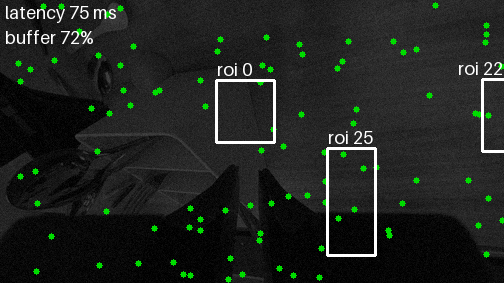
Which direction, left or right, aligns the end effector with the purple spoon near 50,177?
Left
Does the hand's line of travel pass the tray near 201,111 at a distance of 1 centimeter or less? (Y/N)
N
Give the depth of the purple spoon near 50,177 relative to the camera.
Approx. 17.8 centimeters
